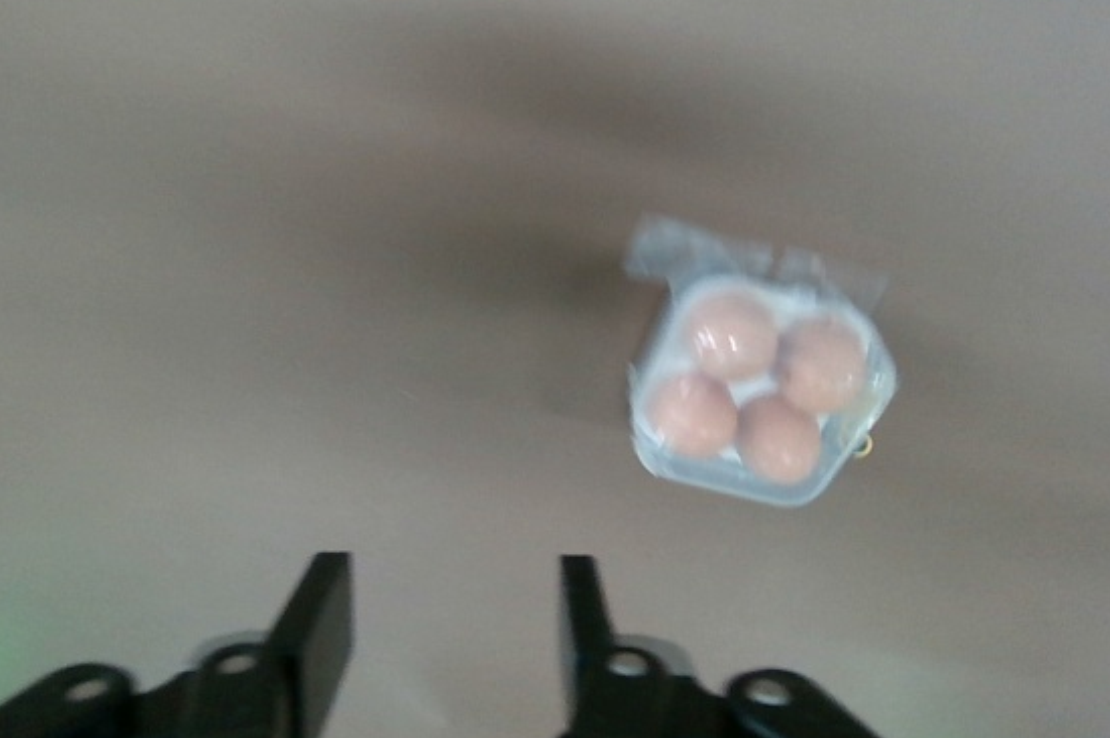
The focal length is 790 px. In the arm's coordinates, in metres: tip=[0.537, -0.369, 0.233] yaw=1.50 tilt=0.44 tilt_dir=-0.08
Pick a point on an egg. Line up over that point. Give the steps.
Egg: at (691, 412)
Where the gripper would land: (480, 178)
Error right in the picture ~ 0.099 m
Error up in the picture ~ -0.102 m
Picture right, in the arm's axes = (cos(yaw), sin(yaw)) = (cos(1.50), sin(1.50)) = (0.071, 0.997)
Picture up, in the arm's axes = (-sin(yaw), cos(yaw)) = (-0.997, 0.071)
Move = error right * picture right + error up * picture up = 0.099 * (0.071, 0.997) + (-0.102) * (-0.997, 0.071) = (0.109, 0.091) m
Target = tip + move = (0.537, -0.369) + (0.109, 0.091) = (0.646, -0.278) m
Distance to move = sqrt(0.109**2 + 0.091**2) = 0.142 m
Lined up before moving (within 0.02 m)? 0.142 >= 0.02, so no
